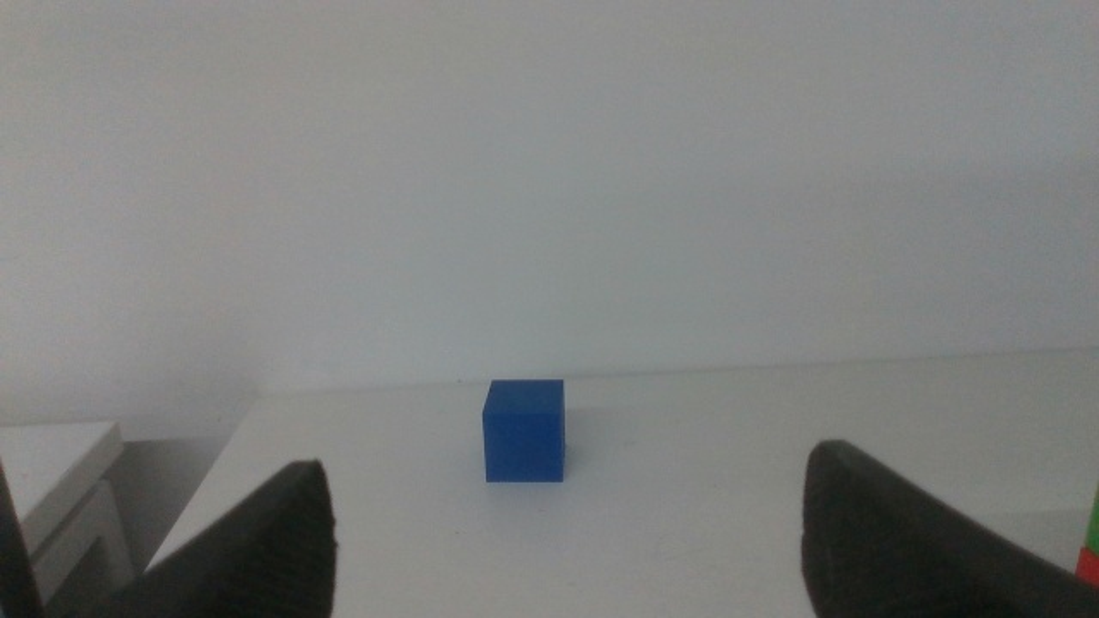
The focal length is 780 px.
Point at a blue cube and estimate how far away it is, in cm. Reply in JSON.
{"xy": [524, 430], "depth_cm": 50.1}
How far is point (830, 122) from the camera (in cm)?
60.9
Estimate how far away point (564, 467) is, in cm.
52.3
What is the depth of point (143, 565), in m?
0.696
